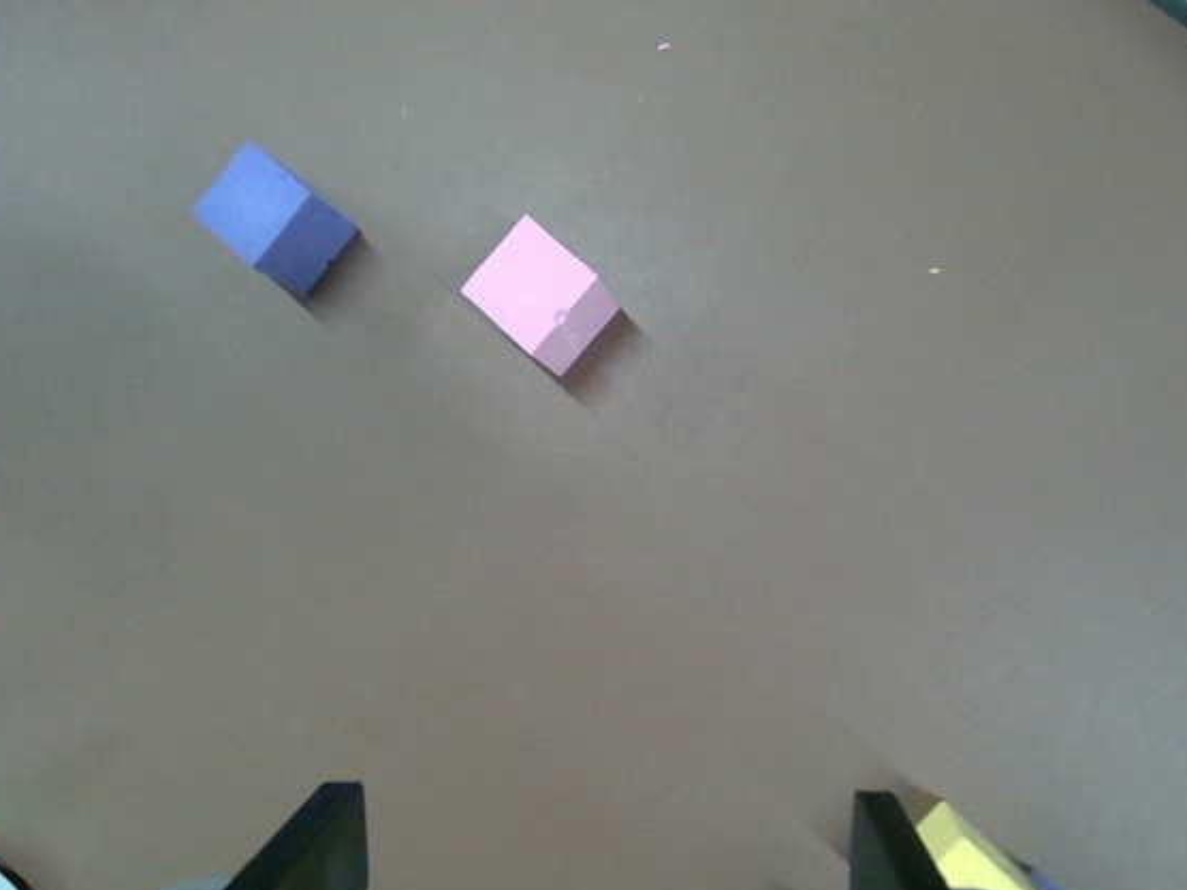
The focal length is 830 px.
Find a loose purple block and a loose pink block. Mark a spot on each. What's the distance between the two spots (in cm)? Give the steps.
Loose purple block: at (276, 216), depth ≈ 51.0 cm
Loose pink block: at (541, 293), depth ≈ 47.7 cm
Offset in the image plane ≈ 17.9 cm
Depth offset = 51.0 - 47.7 = 3.3 cm
Total distance = √(offset in the image plane² + depth offset²) = √(17.9² + 3.3²) = 18.2 cm
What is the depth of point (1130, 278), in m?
0.483
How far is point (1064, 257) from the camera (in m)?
0.489
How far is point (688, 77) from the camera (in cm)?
52.8
